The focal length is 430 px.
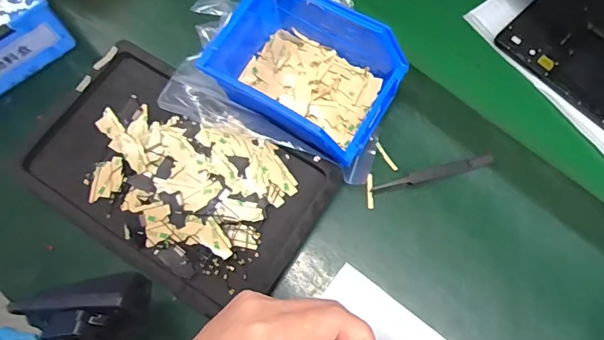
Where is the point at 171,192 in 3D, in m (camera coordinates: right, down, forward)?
(-0.109, 0.020, 0.369)

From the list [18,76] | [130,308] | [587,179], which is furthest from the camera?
[18,76]

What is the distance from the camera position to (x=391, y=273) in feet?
1.16

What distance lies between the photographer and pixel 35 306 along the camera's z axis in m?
0.29

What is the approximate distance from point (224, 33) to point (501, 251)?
28.8 cm

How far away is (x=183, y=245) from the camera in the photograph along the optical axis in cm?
36.1

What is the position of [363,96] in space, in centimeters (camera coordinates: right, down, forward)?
(5.6, -6.6, 38.9)

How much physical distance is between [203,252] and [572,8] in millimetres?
439

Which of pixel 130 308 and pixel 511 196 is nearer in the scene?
pixel 130 308

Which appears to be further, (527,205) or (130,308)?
(527,205)

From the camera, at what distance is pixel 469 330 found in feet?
1.11

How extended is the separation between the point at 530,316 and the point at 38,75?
52.9 cm

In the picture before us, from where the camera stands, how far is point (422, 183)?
37.3 centimetres

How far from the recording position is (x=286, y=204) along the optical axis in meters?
0.37

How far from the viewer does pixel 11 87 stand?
461 millimetres

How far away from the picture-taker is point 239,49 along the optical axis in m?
0.39

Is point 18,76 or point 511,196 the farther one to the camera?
point 18,76

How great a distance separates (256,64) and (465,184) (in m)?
0.22

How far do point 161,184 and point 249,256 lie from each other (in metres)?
0.10

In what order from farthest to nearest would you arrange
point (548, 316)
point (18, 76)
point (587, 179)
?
point (18, 76), point (587, 179), point (548, 316)

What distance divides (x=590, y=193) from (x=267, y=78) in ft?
1.03

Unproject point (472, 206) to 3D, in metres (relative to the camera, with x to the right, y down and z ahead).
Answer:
(0.147, 0.032, 0.363)

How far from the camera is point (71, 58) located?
0.48 m
